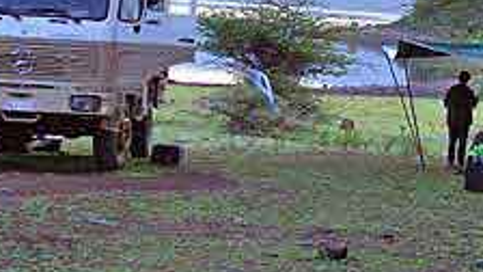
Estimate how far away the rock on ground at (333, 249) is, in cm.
935.5
